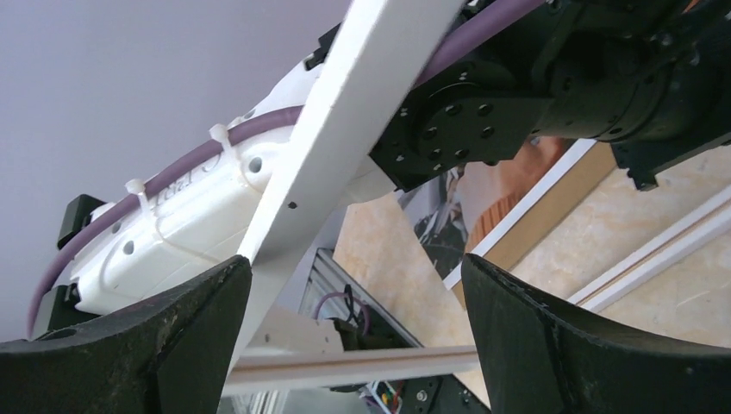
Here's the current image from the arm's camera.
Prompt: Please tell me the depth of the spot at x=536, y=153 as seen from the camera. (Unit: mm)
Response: 421 mm

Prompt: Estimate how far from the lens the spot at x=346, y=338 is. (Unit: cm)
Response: 46.8 cm

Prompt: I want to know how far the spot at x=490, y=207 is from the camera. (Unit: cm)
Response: 46.1 cm

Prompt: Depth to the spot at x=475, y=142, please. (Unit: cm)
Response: 16.1 cm

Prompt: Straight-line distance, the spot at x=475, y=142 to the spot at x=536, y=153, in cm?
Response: 30.1 cm

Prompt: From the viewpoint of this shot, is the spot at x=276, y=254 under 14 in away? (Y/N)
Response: Y

